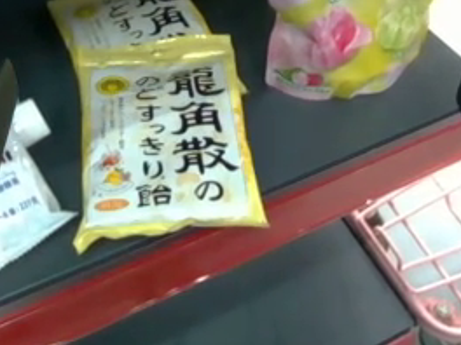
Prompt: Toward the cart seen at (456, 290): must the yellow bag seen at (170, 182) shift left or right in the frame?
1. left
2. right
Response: 2.

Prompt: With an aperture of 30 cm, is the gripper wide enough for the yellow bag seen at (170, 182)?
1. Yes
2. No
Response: 1.

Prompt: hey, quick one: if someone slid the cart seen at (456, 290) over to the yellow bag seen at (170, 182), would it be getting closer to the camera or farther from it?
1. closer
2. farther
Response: 1.

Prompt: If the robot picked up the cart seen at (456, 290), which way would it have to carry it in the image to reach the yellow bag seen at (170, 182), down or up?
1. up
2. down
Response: 1.

